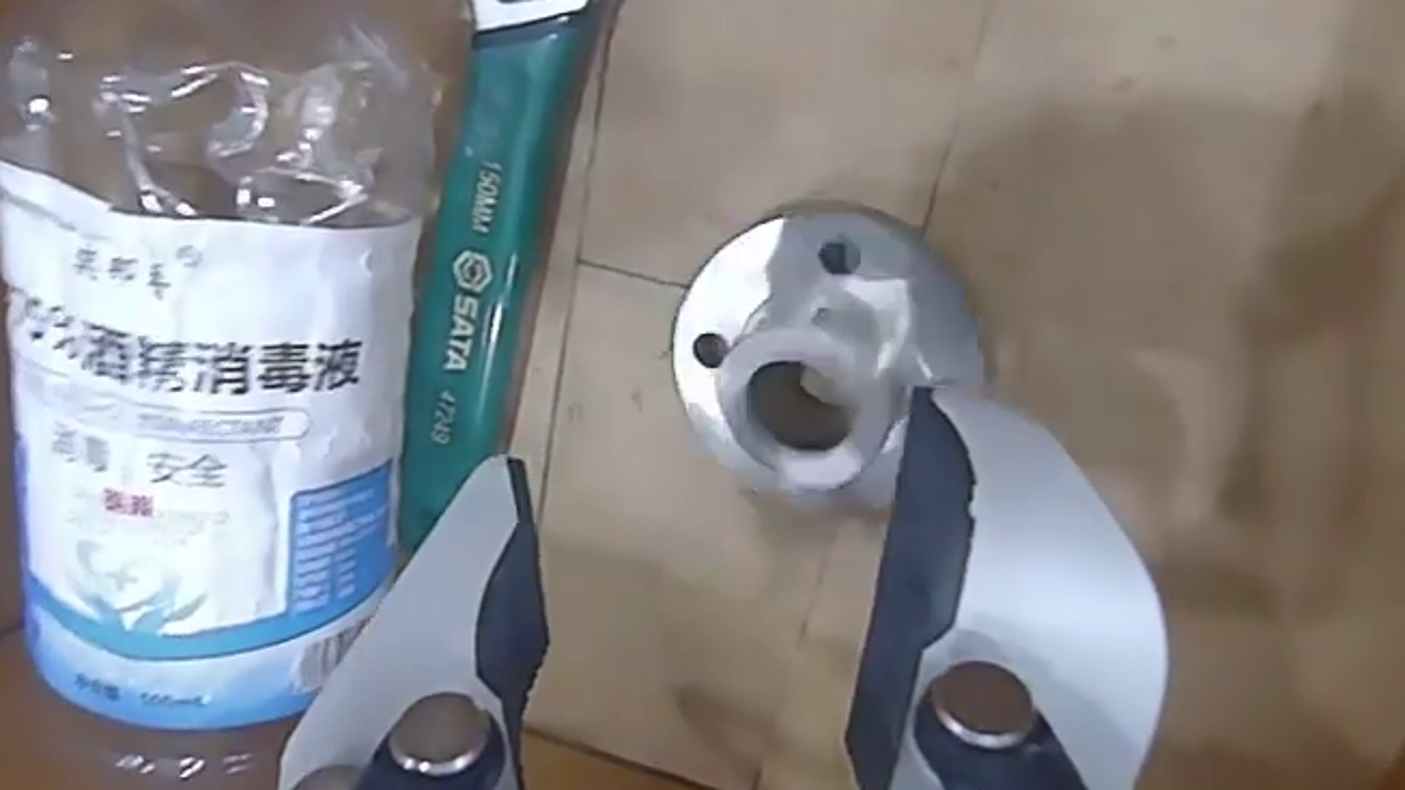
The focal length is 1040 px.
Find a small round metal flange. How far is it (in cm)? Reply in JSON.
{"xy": [807, 382], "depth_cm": 18.6}
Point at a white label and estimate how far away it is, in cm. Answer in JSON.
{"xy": [205, 289], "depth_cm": 14.8}
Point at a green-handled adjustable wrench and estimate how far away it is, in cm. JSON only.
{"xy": [523, 97], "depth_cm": 17.8}
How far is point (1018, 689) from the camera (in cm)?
8.6
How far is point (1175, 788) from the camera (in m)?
0.202
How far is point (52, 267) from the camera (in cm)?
14.6
